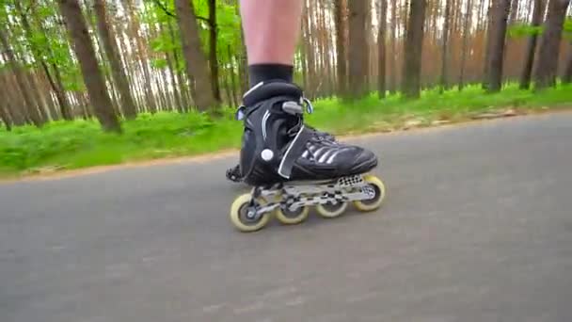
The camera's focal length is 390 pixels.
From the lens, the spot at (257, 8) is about 75.0 centimeters away.
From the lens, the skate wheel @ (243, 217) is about 79.3 centimeters away.
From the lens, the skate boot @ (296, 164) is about 79.0 centimeters away.
